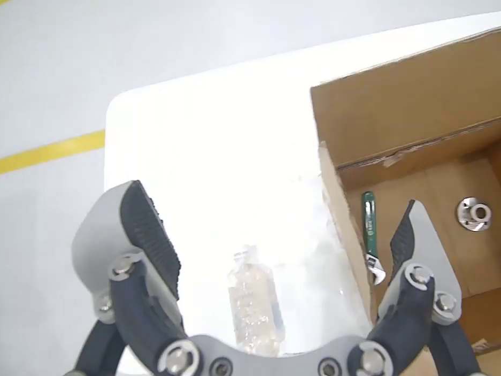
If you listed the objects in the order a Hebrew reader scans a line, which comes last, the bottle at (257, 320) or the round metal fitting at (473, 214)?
The bottle.
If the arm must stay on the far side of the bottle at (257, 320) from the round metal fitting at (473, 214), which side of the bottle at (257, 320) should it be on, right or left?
Left.
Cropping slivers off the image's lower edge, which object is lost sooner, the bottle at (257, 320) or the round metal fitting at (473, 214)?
The bottle.
